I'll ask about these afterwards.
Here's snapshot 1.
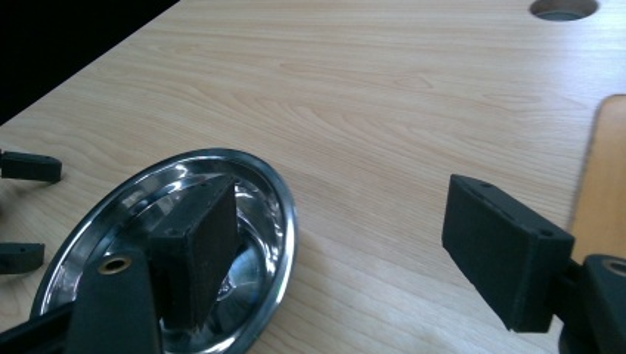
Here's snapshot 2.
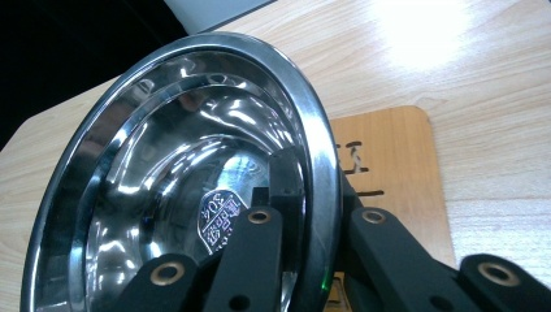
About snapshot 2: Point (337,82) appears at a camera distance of 8.6 inches.
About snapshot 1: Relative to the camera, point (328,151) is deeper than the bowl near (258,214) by 2.2 inches.
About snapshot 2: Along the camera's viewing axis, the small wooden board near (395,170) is 6.1 inches out.
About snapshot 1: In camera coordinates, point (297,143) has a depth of 9.9 inches.
